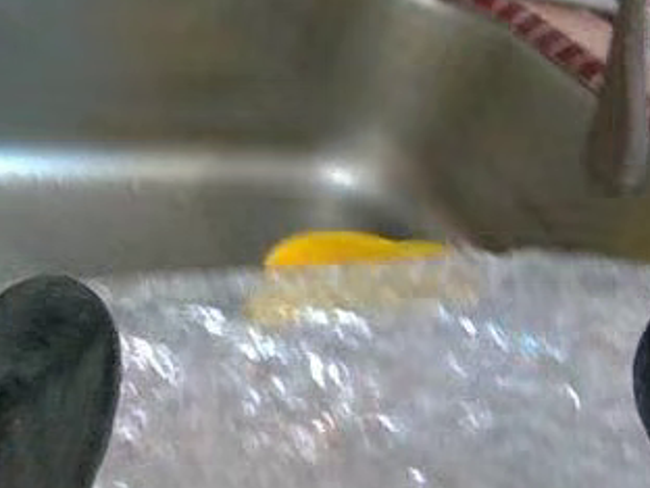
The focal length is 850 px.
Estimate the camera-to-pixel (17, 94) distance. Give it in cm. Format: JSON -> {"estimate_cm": 45.5}
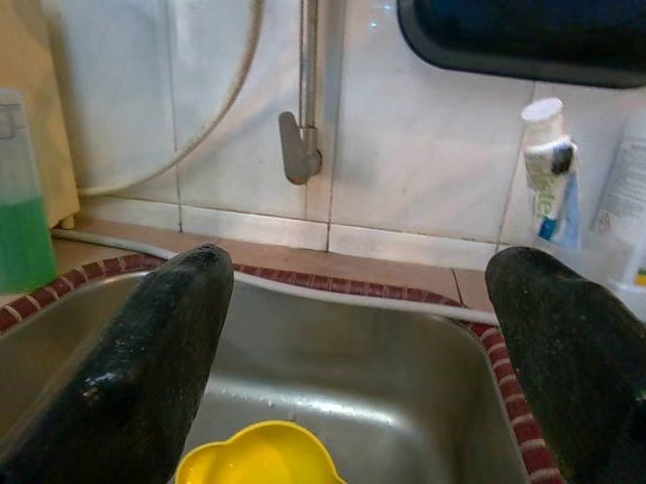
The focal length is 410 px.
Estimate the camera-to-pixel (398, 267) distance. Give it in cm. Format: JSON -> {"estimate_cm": 45.9}
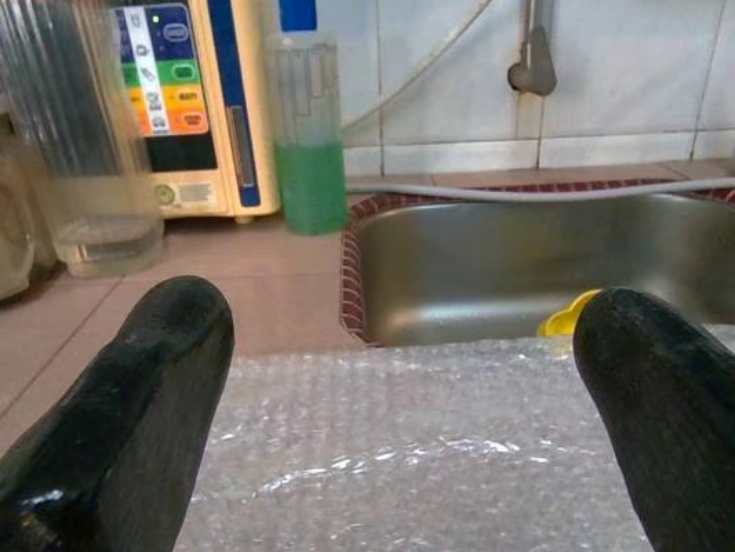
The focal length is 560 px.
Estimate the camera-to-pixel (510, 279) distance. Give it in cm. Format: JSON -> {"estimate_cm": 63.9}
